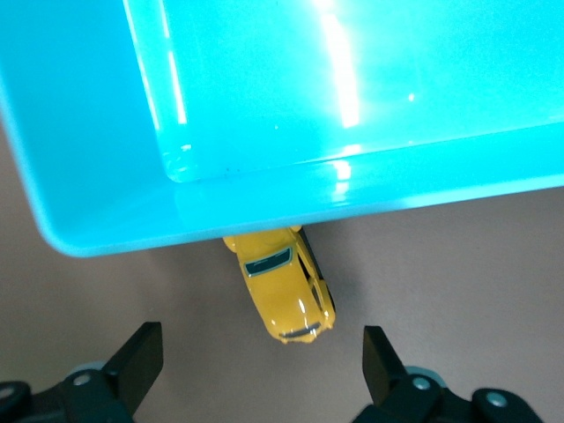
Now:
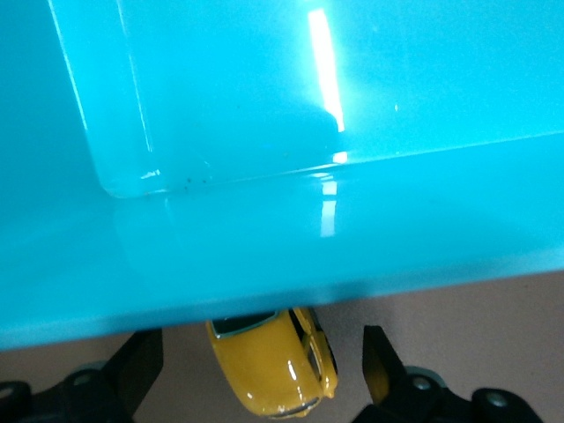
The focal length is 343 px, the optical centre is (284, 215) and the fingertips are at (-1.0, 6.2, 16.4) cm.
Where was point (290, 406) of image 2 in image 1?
[298, 328]
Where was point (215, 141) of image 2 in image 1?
[248, 141]
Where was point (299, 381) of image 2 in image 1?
[305, 310]
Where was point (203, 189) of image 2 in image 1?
[237, 175]
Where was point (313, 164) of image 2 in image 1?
[330, 154]
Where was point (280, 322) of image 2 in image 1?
[293, 265]
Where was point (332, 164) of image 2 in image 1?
[346, 154]
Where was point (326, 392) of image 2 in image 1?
[326, 324]
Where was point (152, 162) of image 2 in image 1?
[201, 156]
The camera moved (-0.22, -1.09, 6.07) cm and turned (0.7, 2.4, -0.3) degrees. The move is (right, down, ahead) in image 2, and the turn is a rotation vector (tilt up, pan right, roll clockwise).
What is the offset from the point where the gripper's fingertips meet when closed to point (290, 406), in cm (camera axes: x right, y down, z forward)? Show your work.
In image 1: (298, 328)
Lens distortion: small
Without the rotation = (298, 328) rotated by (-0.7, -2.4, 0.3) degrees = (283, 333)
Disparity in y = 333 - 406 = -73 px
Pixels from centre = 333 - 215 = 118 px
Depth = (focal length * move down - pixels from centre * move ahead) / disparity = (343 * (-1.09) - 118 * 6.07) / (-73) = (-373.87 - 716.26) / (-73) = -1090.13 / (-73) = 14.9 cm
Right of the camera = (x - centre x) * depth / focal length = (290 - 284) * 14.9 / 343 = 0.3 cm
Down from the camera = (y - centre y) * depth / focal length = (406 - 215) * 14.9 / 343 = 8.3 cm
From the fingertips = (right, down, depth) - fingertips = (0.3, 8.3, 14.9) - (-1.0, 6.2, 16.4) = (1.3, 2.1, -1.5) cm
Would closing now pinch that exact spot? no
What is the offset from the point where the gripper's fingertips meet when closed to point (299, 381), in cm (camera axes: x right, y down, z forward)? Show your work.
In image 1: (305, 310)
Lens distortion: small
Without the rotation = (305, 310) rotated by (-0.7, -2.4, 0.3) degrees = (290, 314)
Disparity in y = 314 - 381 = -67 px
Pixels from centre = 314 - 215 = 99 px
Depth = (focal length * move down - pixels from centre * move ahead) / disparity = (343 * (-1.09) - 99 * 6.07) / (-67) = (-373.87 - 600.93) / (-67) = -974.8 / (-67) = 14.5 cm
Right of the camera = (x - centre x) * depth / focal length = (299 - 284) * 14.5 / 343 = 0.6 cm
Down from the camera = (y - centre y) * depth / focal length = (381 - 215) * 14.5 / 343 = 7.0 cm
From the fingertips = (right, down, depth) - fingertips = (0.6, 7.0, 14.5) - (-1.0, 6.2, 16.4) = (1.6, 0.8, -1.9) cm
Would closing now pinch that exact spot? yes
